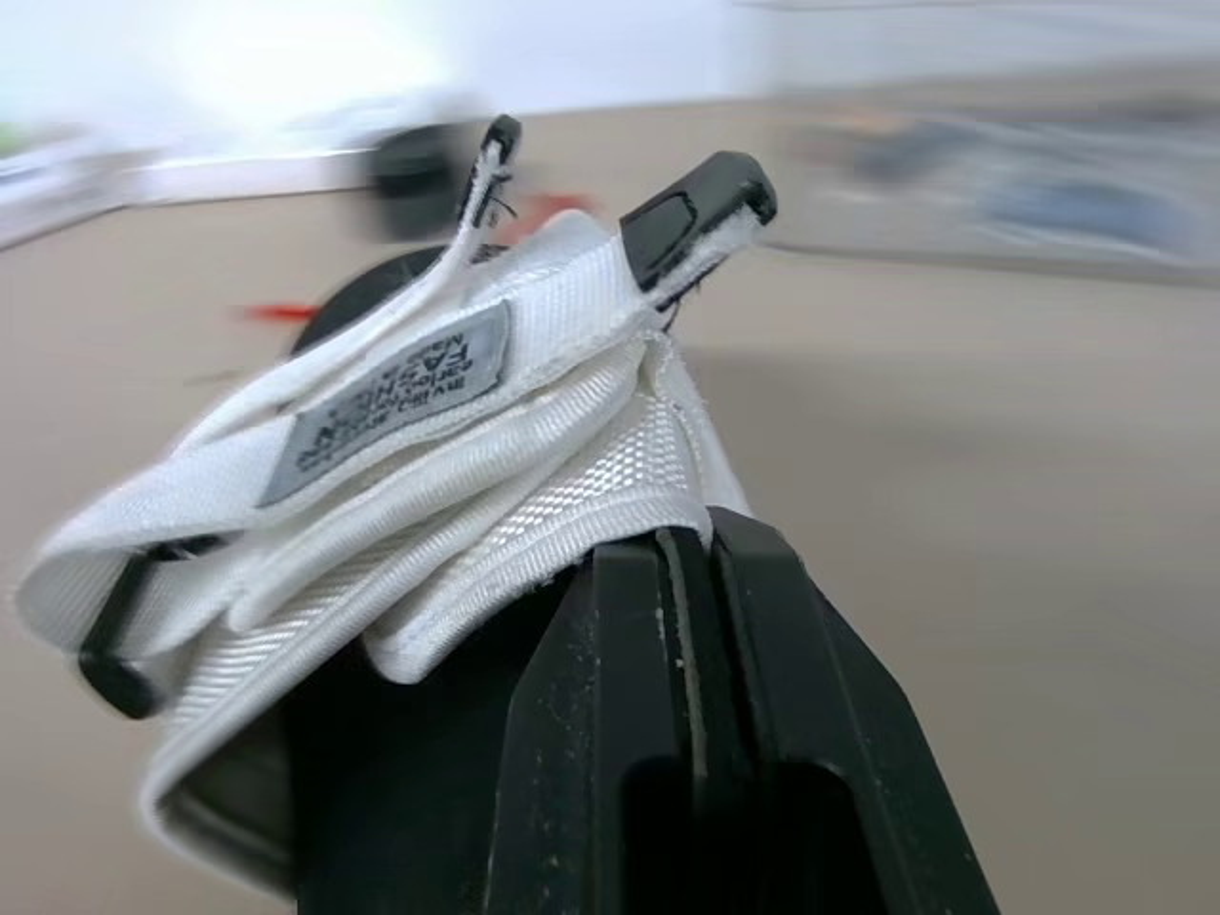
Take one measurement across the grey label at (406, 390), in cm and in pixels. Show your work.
True size ≈ 3.9 cm
Endpoints: (279, 457), (507, 339)
Size in pixels = √((507 - 279)² + (457 - 339)²) = 257 px
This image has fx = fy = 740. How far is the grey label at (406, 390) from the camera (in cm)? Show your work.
Distance from the camera = focal length · true size / size in pixels = 740 · 3.9 / 257 = 11.2 cm
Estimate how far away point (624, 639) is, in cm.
6.4
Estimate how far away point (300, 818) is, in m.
0.10
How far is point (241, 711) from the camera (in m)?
0.10
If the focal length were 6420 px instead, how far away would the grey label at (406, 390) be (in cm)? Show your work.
Distance from the camera = focal length · true size / size in pixels = 6420 · 3.9 / 257 = 97.4 cm
